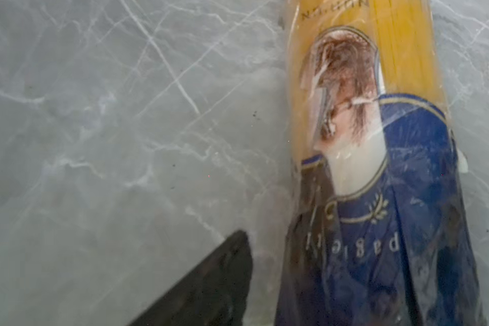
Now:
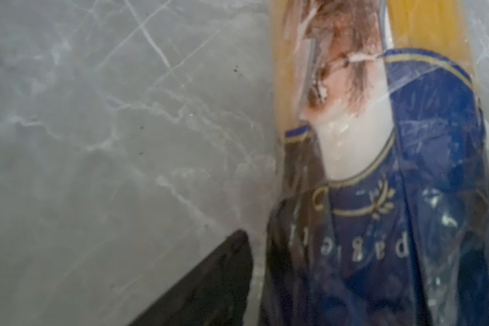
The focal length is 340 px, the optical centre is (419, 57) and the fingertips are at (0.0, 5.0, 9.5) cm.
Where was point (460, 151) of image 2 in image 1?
[437, 170]
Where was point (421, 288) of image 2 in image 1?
[408, 274]
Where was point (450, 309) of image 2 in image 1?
[431, 290]
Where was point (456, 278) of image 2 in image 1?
[436, 267]
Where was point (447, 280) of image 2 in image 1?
[429, 268]
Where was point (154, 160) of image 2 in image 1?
[184, 193]
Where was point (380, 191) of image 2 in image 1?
[377, 202]
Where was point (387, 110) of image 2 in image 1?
[381, 140]
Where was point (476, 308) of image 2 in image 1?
[451, 290]
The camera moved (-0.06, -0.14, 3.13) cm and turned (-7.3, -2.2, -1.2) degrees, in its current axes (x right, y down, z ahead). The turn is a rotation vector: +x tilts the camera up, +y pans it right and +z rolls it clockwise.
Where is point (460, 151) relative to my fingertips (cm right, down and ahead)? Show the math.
In image 1: (437, 170)
Lens distortion: small, but non-square pixels can throw off triangulation
Depth ≈ 9.0 cm
Right of the camera ≈ 1.1 cm
Down from the camera ≈ 2.3 cm
From the fingertips = (right, down, depth) - fingertips = (1.1, 2.3, 9.0) - (0.0, 5.0, 9.5) = (1.1, -2.7, -0.5) cm
Would closing now pinch that exact spot? no
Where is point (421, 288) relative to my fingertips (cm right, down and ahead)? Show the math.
In image 1: (408, 274)
Lens distortion: small
Corrected for the turn = (408, 274) rotated by (7.3, 2.2, 1.2) degrees = (418, 217)
Shift in y = 217 - 288 = -71 px
Pixels from centre = 217 - 57 = 160 px
Depth = (focal length · move down - pixels from centre · move ahead) / shift = (340 · (-0.14) - 160 · 3.13) / (-71) = (-47.6 - 500.8) / (-71) = -548.4 / (-71) = 7.7 cm
Right of the camera ≈ 0.0 cm
Down from the camera ≈ 4.9 cm
From the fingertips = (right, down, depth) - fingertips = (0.0, 4.9, 7.7) - (0.0, 5.0, 9.5) = (0.0, -0.1, -1.8) cm
Would closing now pinch that exact spot? yes
